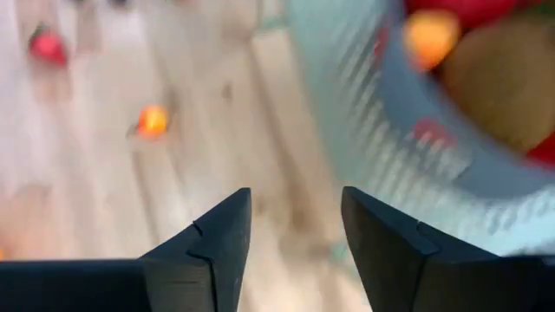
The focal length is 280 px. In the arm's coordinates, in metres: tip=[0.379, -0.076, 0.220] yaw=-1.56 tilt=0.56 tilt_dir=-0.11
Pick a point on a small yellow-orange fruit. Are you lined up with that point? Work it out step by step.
Small yellow-orange fruit: at (432, 27)
Going straight down, the gripper lands at: (270, 207)
Offset right in the picture: about 0.077 m
Offset up in the picture: about 0.096 m
Picture right, in the arm's axes = (cos(yaw), sin(yaw)) = (cos(-1.56), sin(-1.56)) = (0.011, -1.000)
Picture up, in the arm's axes = (-sin(yaw), cos(yaw)) = (1.000, 0.011)
Move = offset right * picture right + offset up * picture up = 0.077 * (0.011, -1.000) + 0.096 * (1.000, 0.011) = (0.097, -0.076) m
Goal = tip + move = (0.379, -0.076) + (0.097, -0.076) = (0.476, -0.152) m
Length of the move = sqrt(0.097^2 + (-0.076)^2) = 0.123 m
Lined up (within 0.02 m)? 0.123 >= 0.02, so no
